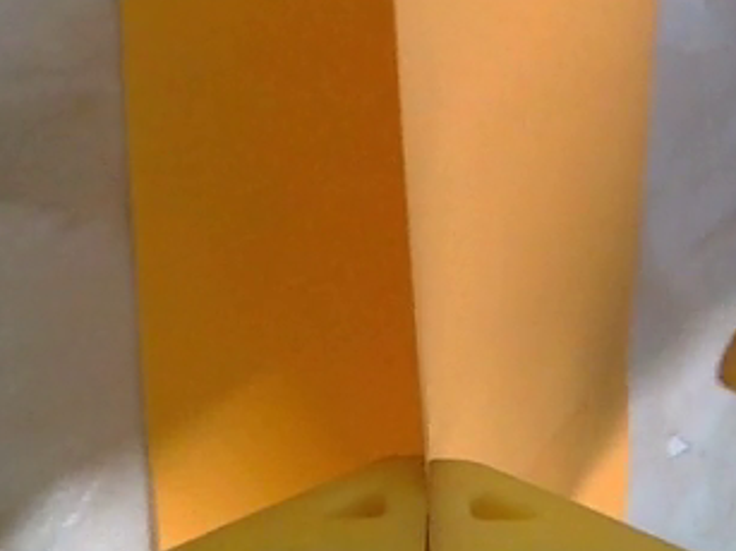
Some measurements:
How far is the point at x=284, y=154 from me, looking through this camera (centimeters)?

10.6 centimeters

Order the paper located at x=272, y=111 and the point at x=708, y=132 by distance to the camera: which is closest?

the paper located at x=272, y=111

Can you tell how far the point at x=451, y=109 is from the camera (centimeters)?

12.2 centimeters

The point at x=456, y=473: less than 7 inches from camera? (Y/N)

Y

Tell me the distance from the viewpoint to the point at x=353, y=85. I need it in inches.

4.3 inches

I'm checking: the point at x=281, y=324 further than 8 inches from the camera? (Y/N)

N

